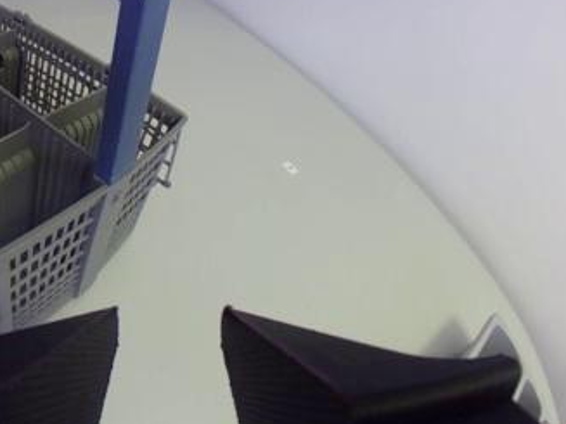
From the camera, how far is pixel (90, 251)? 19 centimeters from the camera.
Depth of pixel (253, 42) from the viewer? Depth: 72 centimeters.
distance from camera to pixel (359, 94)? Its depth is about 68 centimeters.
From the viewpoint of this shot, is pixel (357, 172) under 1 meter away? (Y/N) Y
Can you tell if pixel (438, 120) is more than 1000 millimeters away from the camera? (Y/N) N
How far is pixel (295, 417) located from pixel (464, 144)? Just about 64 centimeters.
